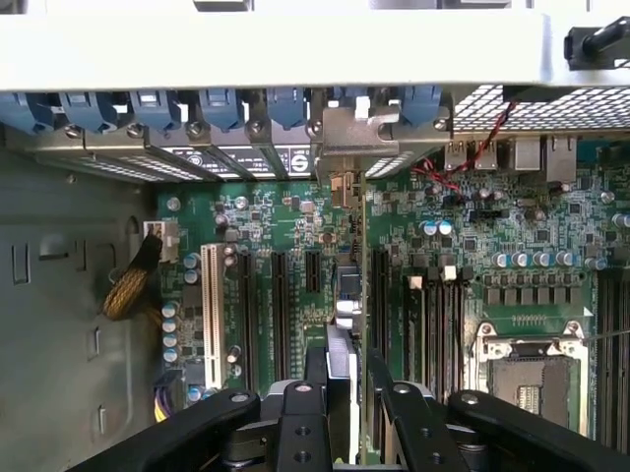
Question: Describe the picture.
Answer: A black gripper reaches into an open computer case, at an upright card above a green motherboard with slots and a CPU socket.

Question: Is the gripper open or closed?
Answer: The gripper looks closed, or nearly so, around a thin upright card.

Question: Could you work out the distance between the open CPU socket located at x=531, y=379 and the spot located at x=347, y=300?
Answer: roughly 170 millimetres

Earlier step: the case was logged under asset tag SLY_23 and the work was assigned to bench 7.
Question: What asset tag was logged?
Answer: The asset tag logged was SLY_23.

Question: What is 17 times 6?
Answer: 17 times 6 is 102.

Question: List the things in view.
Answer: Computer case, green motherboard, slots, CPU socket, blue clips, cables, black gripper

